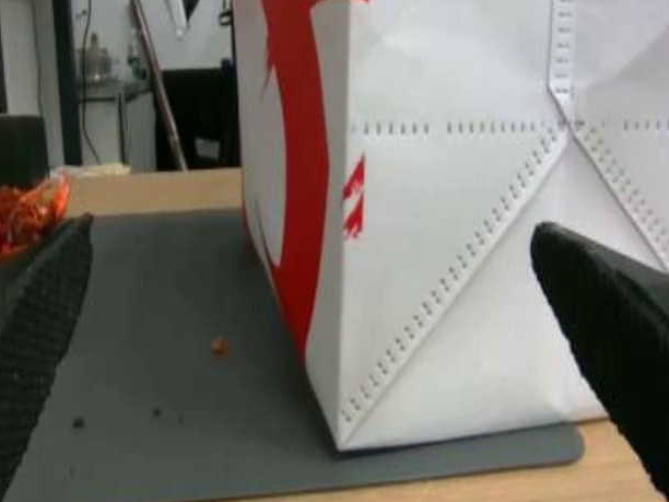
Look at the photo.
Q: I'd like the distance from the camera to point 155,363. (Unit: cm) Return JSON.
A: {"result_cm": 27.7}
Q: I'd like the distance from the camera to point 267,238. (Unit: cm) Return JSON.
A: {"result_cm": 29.7}
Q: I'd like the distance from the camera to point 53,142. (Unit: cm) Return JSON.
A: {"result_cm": 125.2}
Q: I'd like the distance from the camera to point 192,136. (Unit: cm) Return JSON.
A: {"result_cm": 270.7}
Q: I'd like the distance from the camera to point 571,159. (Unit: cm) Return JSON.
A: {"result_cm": 22.0}
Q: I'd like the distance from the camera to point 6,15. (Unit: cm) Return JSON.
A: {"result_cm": 92.8}
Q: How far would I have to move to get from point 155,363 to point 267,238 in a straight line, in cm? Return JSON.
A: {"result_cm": 7.8}
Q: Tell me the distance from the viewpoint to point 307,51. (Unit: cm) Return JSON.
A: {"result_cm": 21.6}
